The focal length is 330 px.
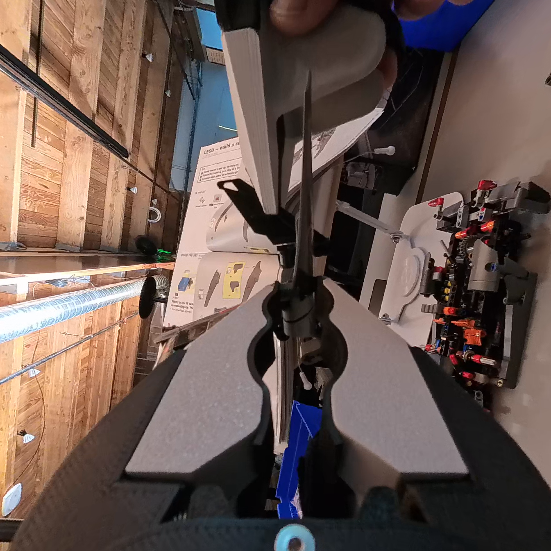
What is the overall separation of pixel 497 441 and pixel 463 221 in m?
0.334

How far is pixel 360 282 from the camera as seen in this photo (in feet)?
4.167

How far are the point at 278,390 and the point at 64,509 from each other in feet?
1.132

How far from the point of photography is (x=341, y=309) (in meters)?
0.109

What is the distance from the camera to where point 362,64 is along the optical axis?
131mm

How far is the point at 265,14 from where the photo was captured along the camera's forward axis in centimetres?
13.4

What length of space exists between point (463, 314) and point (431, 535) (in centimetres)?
29.6

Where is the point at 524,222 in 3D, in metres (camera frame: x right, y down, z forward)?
(0.233, -0.048, 0.299)

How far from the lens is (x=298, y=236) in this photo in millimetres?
137

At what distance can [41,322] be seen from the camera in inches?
114.11

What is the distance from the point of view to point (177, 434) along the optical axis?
6.8cm

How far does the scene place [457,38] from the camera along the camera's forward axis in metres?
0.508

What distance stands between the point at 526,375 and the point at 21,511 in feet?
19.954

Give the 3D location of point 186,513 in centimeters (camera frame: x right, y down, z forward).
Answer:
(-1.6, 4.4, 5.7)

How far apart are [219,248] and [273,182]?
1.243 feet

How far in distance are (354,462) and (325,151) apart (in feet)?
1.343

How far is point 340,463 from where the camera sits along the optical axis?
65mm

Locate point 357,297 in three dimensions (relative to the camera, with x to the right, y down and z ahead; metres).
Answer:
(0.344, 0.095, 1.331)
